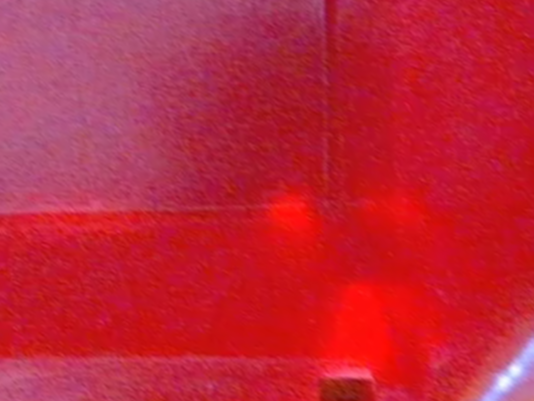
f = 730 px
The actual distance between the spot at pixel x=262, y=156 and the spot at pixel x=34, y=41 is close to 3.0 cm.
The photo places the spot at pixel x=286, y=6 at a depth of 8.7 cm.
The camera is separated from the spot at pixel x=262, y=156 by 8.9 cm.
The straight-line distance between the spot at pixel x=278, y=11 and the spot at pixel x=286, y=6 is 0.1 cm.
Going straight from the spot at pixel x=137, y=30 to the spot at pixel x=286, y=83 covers 1.9 cm.
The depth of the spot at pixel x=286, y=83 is 8.8 cm.
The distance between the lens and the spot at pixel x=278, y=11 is 8.7 cm.
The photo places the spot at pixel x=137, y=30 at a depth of 8.7 cm.
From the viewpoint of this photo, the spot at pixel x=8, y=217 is 8.8 cm away.
